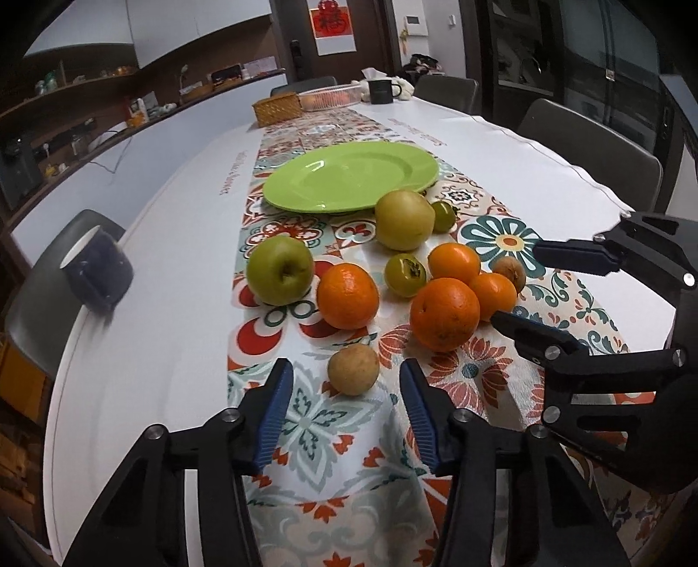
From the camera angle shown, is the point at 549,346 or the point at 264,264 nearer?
the point at 549,346

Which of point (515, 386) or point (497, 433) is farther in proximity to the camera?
point (515, 386)

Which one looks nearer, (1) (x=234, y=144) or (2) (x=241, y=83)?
(1) (x=234, y=144)

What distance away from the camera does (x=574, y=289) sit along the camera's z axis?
0.529 feet

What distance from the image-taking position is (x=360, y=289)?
15.4 cm

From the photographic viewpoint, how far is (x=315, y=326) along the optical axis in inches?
7.09

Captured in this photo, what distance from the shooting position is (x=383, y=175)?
0.309 metres

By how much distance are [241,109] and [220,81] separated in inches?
12.82

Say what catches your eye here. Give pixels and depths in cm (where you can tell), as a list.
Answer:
- green apple [279,271]: 16.8 cm
- pink basket [332,96]: 75.2 cm
- green plate [349,175]: 32.4 cm
- yellow-green pear [404,220]: 18.5 cm
- dark blue mug [96,275]
- wicker box [277,107]: 72.6 cm

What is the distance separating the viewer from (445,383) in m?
0.139

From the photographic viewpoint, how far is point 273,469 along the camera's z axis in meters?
0.119

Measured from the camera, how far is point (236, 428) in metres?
0.069

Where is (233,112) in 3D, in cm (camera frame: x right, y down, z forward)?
(-79.6, -130.6, 145.2)

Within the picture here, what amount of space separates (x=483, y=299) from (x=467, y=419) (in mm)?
93

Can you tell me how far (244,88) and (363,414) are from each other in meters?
2.062

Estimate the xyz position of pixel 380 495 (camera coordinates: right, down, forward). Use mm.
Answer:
(17, 97, 105)

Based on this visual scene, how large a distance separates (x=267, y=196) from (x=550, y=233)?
311 mm

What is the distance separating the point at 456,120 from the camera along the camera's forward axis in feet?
1.735
